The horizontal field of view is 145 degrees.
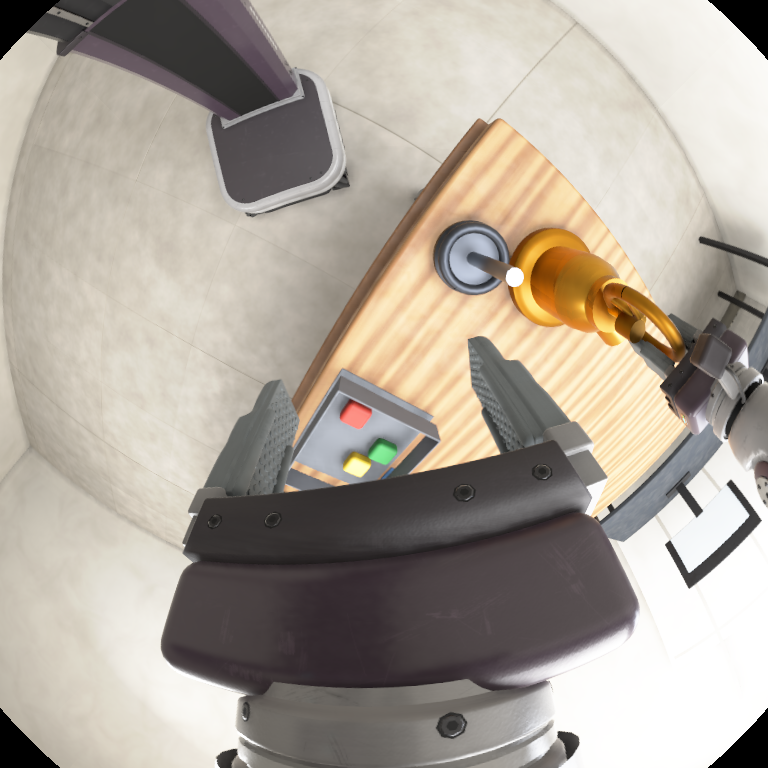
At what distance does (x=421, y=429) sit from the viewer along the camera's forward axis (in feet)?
1.567

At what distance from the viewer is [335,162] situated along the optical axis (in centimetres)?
70.1

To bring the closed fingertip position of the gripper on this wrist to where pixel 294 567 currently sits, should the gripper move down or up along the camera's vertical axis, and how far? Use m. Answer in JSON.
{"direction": "down", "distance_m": 0.038}

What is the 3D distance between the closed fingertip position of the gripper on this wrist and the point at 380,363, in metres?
0.336

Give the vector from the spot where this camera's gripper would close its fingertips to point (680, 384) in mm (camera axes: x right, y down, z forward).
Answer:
(269, 1, 25)

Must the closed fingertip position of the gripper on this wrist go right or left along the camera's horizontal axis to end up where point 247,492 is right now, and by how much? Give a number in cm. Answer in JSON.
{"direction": "left", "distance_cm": 4.5}

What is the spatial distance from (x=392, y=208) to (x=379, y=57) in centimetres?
66.0

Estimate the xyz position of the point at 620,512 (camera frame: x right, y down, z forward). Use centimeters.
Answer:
(109.5, 59.5, 101.2)

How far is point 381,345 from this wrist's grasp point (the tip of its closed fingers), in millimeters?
324

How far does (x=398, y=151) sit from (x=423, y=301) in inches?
33.10

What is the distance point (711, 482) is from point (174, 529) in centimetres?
408.3

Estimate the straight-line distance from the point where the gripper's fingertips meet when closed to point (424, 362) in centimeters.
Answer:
34.5

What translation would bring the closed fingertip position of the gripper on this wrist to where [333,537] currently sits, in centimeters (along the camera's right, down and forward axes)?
(-0.7, 3.2, -9.8)

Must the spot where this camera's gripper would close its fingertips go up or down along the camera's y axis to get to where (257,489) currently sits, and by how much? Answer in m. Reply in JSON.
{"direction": "down", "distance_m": 0.040}

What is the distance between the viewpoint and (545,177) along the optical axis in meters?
0.335

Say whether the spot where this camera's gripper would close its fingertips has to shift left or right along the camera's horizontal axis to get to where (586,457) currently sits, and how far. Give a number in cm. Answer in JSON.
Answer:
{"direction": "right", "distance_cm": 5.8}

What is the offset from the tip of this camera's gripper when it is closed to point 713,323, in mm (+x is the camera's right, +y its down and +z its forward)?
(311, -55, 3)

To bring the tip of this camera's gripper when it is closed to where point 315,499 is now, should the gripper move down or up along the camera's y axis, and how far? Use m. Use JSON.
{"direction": "down", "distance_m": 0.028}

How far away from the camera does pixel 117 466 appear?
1660 millimetres

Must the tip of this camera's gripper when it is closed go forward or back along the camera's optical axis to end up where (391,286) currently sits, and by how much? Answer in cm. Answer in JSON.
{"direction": "forward", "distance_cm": 27.1}
